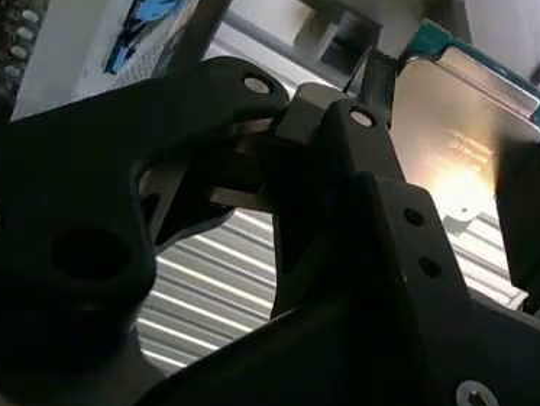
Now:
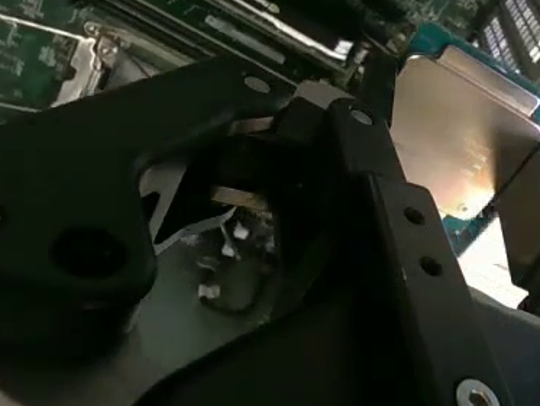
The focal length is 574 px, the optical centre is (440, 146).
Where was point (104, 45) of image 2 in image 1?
out of view
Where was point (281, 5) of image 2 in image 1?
out of view
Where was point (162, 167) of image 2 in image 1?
on the gripper
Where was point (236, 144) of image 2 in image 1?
on the gripper
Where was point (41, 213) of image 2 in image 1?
on the gripper
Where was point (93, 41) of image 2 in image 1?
out of view
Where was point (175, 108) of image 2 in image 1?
on the gripper
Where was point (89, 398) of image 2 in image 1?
on the gripper
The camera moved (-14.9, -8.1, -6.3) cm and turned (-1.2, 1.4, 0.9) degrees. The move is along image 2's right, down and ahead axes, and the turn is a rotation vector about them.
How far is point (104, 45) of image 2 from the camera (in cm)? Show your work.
Same point in image 1: out of view, so can't triangulate
Depth ~ 33.6 cm
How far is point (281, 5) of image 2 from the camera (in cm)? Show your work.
Same point in image 1: out of view, so can't triangulate
Depth ~ 26.7 cm
